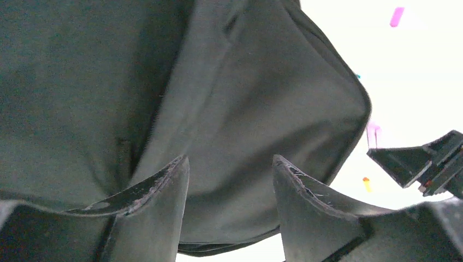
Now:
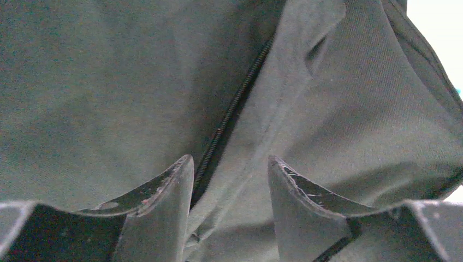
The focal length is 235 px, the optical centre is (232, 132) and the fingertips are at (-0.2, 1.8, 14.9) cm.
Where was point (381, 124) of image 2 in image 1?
[296, 87]
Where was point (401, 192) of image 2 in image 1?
[324, 148]
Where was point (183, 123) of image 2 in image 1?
[128, 89]
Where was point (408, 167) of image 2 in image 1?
[324, 124]
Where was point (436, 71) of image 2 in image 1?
[325, 44]
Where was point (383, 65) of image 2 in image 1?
[287, 39]
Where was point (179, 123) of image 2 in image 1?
[124, 90]
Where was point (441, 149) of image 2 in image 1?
[344, 106]
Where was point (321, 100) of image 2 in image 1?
[244, 68]
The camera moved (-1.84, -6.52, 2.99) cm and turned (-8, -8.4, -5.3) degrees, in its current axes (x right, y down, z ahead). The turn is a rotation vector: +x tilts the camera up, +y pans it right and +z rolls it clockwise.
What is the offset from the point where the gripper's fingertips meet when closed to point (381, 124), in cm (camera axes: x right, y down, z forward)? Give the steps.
Match in image 1: (296, 87)
Lens distortion: small
With the camera's turn undone = (296, 87) rotated by (8, 8.4, 5.3) degrees = (344, 57)
Disparity in y = 57 - 124 = -67 px
Pixels from centre = 57 - 132 = -75 px
Depth = (focal length · move down - pixels from centre · move ahead) / disparity = (235 · (-6.52) - (-75) · 2.99) / (-67) = (-1532.2 - (-224.25)) / (-67) = -1307.95 / (-67) = 19.5 cm
Right of the camera ≈ 12.5 cm
Down from the camera ≈ -0.7 cm
Offset = (right, down, depth) - fingertips = (12.5, -0.7, 19.5) - (-0.2, 1.8, 14.9) = (12.7, -2.5, 4.6) cm
Between the fingers? no
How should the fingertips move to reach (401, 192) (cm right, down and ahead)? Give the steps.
Match in image 1: (324, 148)
Lens distortion: small
With the camera's turn undone = (324, 148) rotated by (8, 8.4, 5.3) degrees = (366, 126)
Disparity in y = 126 - 192 = -66 px
Pixels from centre = 126 - 132 = -6 px
Depth = (focal length · move down - pixels from centre · move ahead) / disparity = (235 · (-6.52) - (-6) · 2.99) / (-66) = (-1532.2 - (-17.94)) / (-66) = -1514.26 / (-66) = 22.9 cm
Right of the camera ≈ 16.6 cm
Down from the camera ≈ 6.0 cm
Offset = (right, down, depth) - fingertips = (16.6, 6.0, 22.9) - (-0.2, 1.8, 14.9) = (16.8, 4.2, 8.0) cm
Between the fingers? no
